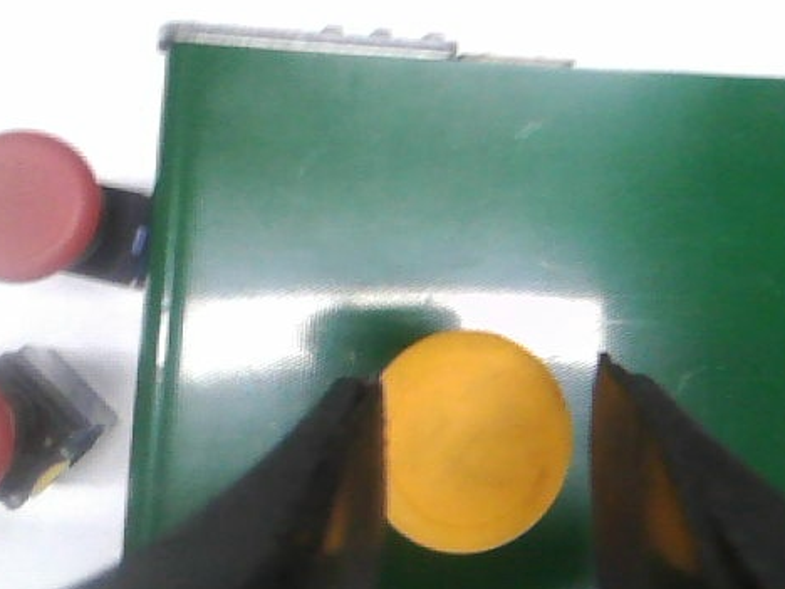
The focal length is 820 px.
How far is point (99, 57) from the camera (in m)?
0.283
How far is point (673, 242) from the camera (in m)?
0.228
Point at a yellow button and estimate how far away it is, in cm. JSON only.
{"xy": [478, 418], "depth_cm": 14.4}
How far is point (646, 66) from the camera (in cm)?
30.3
